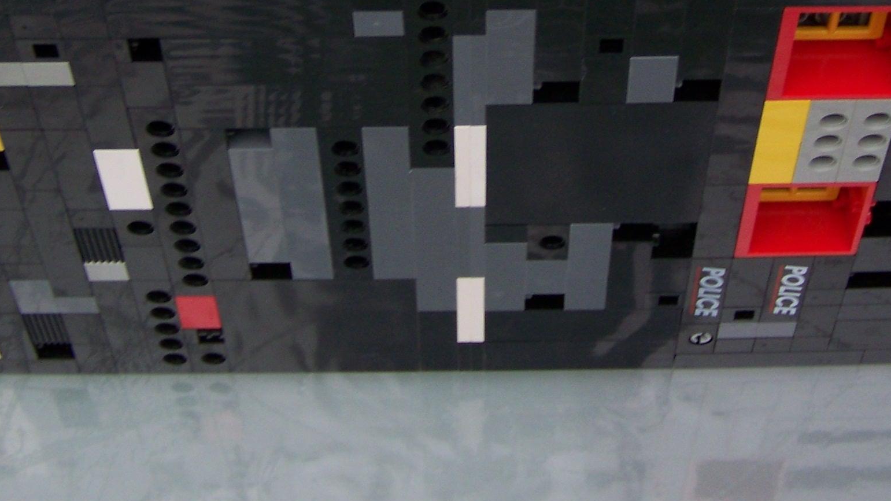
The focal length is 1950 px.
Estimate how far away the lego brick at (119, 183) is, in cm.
42.4
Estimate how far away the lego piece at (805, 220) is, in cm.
45.7
